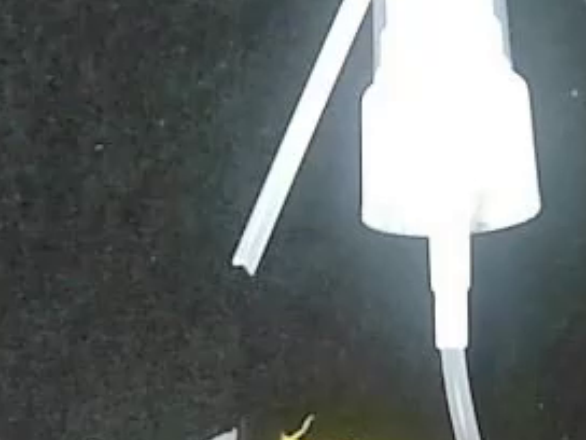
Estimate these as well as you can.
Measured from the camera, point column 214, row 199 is 0.144 meters away.
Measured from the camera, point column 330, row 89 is 0.147 meters away.
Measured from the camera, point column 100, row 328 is 0.140 meters away.
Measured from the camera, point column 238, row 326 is 0.141 meters away.
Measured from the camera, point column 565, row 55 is 0.149 meters away.
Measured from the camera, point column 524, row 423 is 0.138 meters away.
